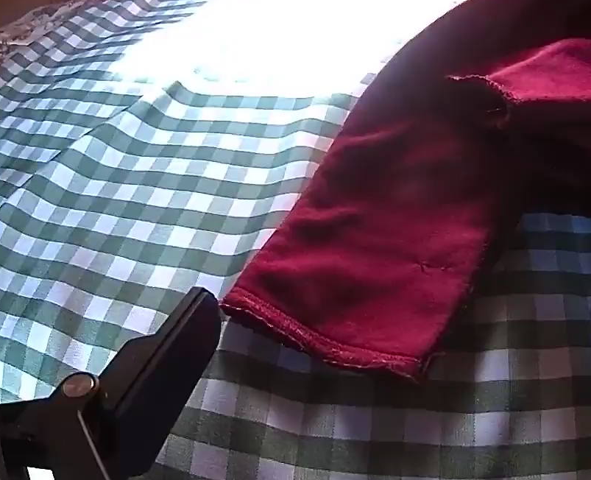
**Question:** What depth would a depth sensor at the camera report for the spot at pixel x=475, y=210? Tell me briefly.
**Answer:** The z-distance from the camera to the spot at pixel x=475, y=210 is 8.6 in.

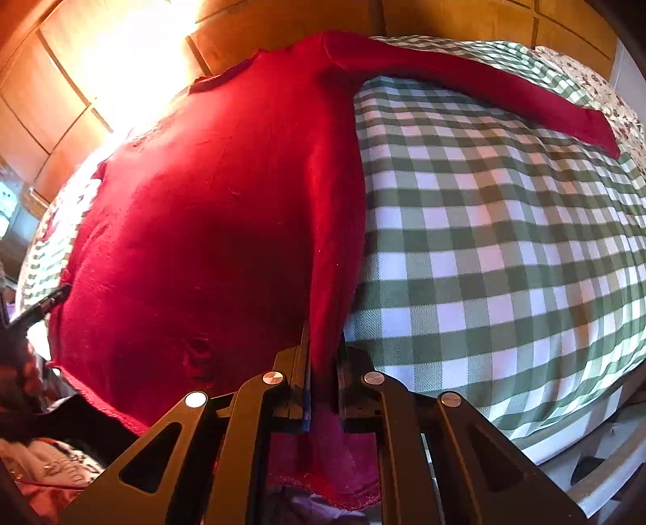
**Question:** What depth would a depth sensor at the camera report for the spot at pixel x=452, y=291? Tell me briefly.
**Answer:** The z-distance from the camera to the spot at pixel x=452, y=291 is 4.6 in.

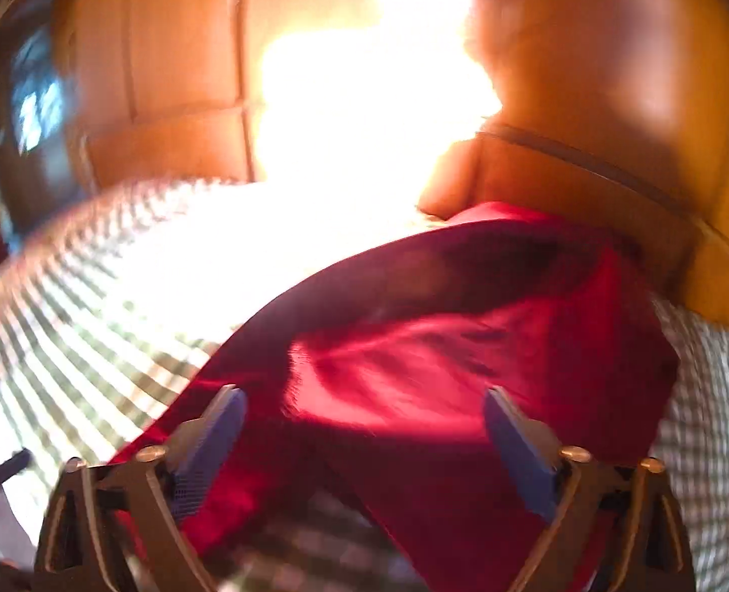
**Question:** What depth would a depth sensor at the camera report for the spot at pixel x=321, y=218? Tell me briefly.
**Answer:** The z-distance from the camera to the spot at pixel x=321, y=218 is 17.2 in.

